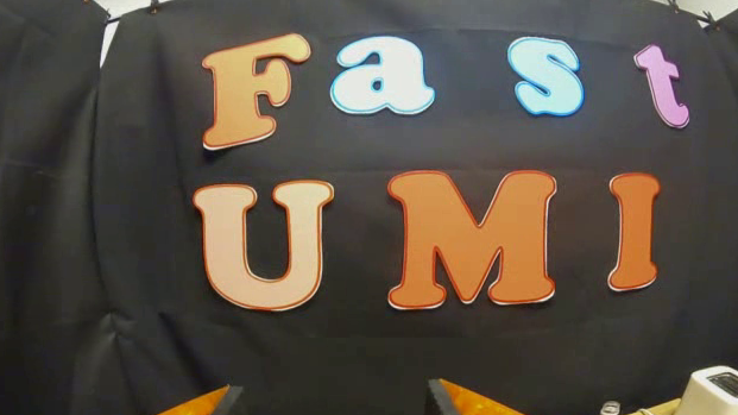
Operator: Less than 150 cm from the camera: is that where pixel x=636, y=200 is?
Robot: yes
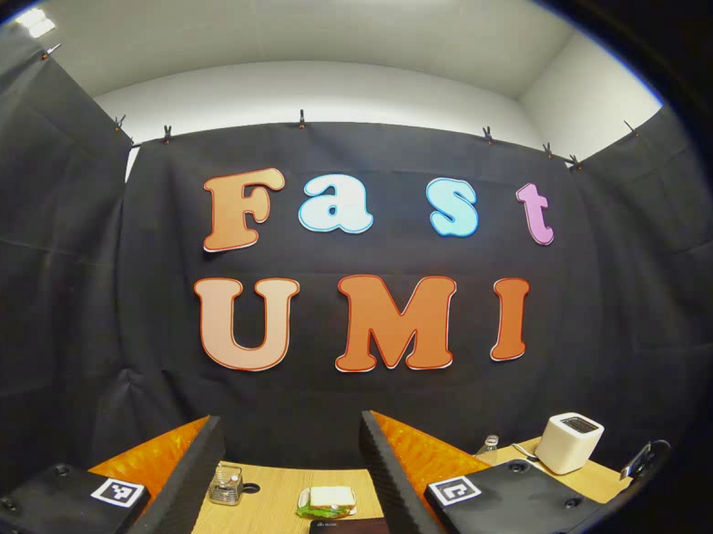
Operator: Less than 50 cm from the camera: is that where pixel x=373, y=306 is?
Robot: no
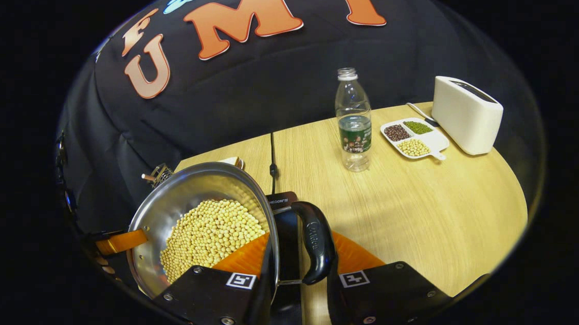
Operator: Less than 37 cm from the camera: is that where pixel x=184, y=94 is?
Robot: no
